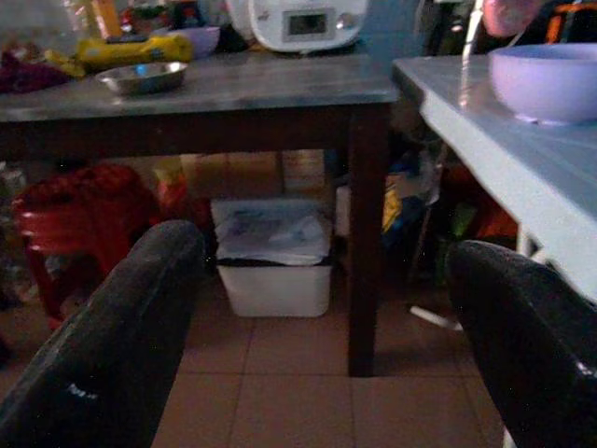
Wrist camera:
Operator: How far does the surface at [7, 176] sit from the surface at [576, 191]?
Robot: ~133.3 cm
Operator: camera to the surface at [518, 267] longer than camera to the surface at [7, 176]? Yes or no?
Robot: No
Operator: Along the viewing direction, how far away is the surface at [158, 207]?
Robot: It's 108.0 cm away.
